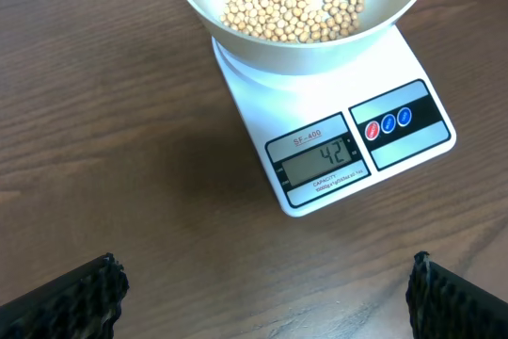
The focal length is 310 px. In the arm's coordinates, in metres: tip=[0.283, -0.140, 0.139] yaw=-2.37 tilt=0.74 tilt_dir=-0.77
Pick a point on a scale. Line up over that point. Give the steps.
Scale: pixel (346, 123)
Where the gripper would land: (271, 266)
Error right in the picture ≈ 0.059 m
Error up in the picture ≈ 0.108 m
Picture right, in the arm's axes = (cos(yaw), sin(yaw)) = (cos(-2.37), sin(-2.37)) = (-0.717, -0.697)
Picture up, in the arm's axes = (-sin(yaw), cos(yaw)) = (0.697, -0.717)
Move = error right · picture right + error up · picture up = 0.059 · (-0.717, -0.697) + 0.108 · (0.697, -0.717) = (0.033, -0.119) m
New position = tip + move = (0.283, -0.140) + (0.033, -0.119) = (0.316, -0.259) m
Distance to move = √(0.033² + (-0.119)²) = 0.123 m
Lined up already (within 0.02 m)? 0.123 ≥ 0.02, so no
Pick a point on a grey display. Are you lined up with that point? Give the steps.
Grey display: pixel (325, 156)
Where the gripper would land: (271, 266)
Error right in the picture ≈ 0.041 m
Error up in the picture ≈ 0.081 m
Picture right, in the arm's axes = (cos(yaw), sin(yaw)) = (cos(-2.37), sin(-2.37)) = (-0.717, -0.697)
Picture up, in the arm's axes = (-sin(yaw), cos(yaw)) = (0.697, -0.717)
Move = error right · picture right + error up · picture up = 0.041 · (-0.717, -0.697) + 0.081 · (0.697, -0.717) = (0.027, -0.087) m
New position = tip + move = (0.283, -0.140) + (0.027, -0.087) = (0.310, -0.227) m
Distance to move = √(0.027² + (-0.087)²) = 0.091 m
Lined up (within 0.02 m)? 0.091 ≥ 0.02, so no
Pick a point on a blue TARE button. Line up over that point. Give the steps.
Blue TARE button: pixel (404, 114)
Where the gripper would land: (271, 266)
Error right in the picture ≈ 0.106 m
Error up in the picture ≈ 0.116 m
Picture right, in the arm's axes = (cos(yaw), sin(yaw)) = (cos(-2.37), sin(-2.37)) = (-0.717, -0.697)
Picture up, in the arm's axes = (-sin(yaw), cos(yaw)) = (0.697, -0.717)
Move = error right · picture right + error up · picture up = 0.106 · (-0.717, -0.697) + 0.116 · (0.697, -0.717) = (0.005, -0.157) m
New position = tip + move = (0.283, -0.140) + (0.005, -0.157) = (0.288, -0.297) m
Distance to move = √(0.005² + (-0.157)²) = 0.157 m
Lined up already (within 0.02 m)? 0.157 ≥ 0.02, so no
